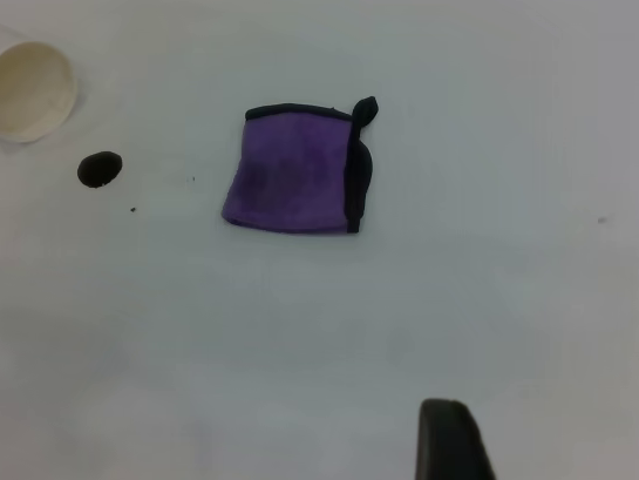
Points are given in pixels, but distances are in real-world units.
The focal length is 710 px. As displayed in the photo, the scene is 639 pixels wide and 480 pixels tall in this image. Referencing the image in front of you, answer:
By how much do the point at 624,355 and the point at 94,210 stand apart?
1.369ft

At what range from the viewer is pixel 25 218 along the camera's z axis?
0.58 m

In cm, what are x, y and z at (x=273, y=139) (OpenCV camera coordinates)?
(-3.9, -8.6, 60.4)

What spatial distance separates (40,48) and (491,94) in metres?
0.38

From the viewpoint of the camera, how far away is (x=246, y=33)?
0.66 m

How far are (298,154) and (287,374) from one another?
7.53 inches

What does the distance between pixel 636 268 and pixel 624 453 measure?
5.61 inches

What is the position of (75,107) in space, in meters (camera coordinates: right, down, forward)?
(-0.217, -0.118, 0.633)

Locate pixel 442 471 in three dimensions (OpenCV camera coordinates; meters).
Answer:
(0.017, 0.032, 0.100)

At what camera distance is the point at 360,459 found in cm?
47.3

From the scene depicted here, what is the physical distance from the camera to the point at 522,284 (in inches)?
21.25

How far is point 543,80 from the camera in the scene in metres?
0.62

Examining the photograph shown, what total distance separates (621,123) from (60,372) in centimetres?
48.4

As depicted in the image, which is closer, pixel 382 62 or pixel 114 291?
pixel 114 291

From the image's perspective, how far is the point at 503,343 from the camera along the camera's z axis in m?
0.52

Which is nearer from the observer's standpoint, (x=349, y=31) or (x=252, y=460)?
(x=252, y=460)

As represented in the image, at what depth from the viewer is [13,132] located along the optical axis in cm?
60.3

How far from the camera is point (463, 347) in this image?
51.4 centimetres

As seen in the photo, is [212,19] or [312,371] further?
[212,19]

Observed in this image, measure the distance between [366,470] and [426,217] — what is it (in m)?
0.20

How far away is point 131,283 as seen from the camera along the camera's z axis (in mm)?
543
